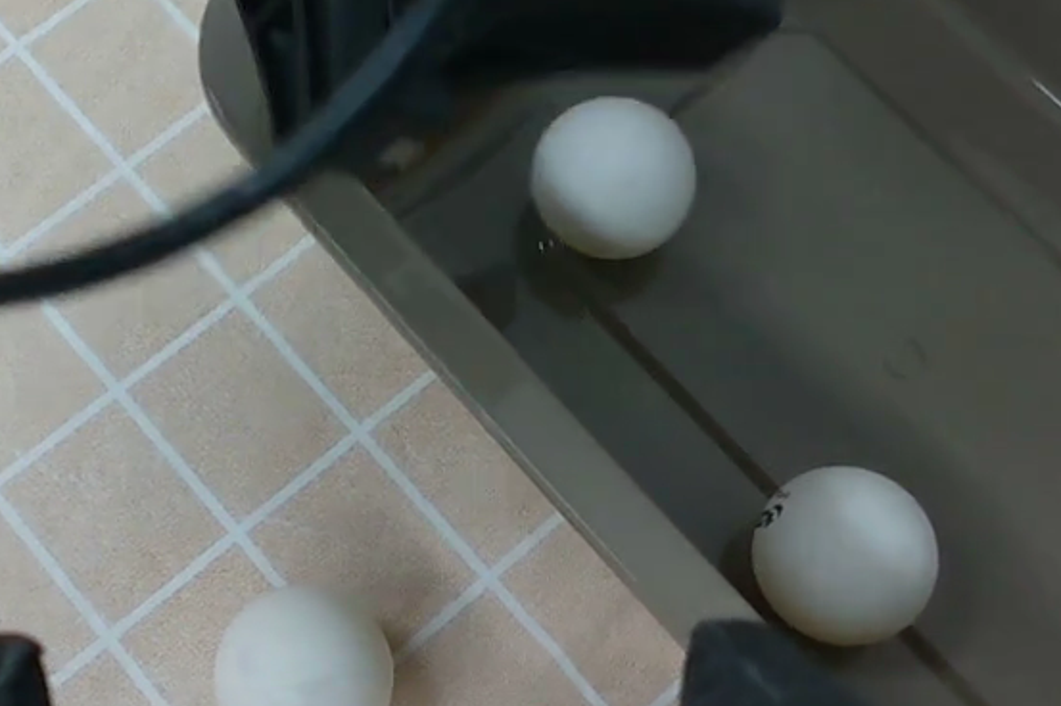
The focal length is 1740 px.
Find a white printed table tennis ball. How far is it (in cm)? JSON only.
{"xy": [847, 538], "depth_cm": 38.4}
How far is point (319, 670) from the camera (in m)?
0.374
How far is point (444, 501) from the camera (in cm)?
42.6
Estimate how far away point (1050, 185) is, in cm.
45.5
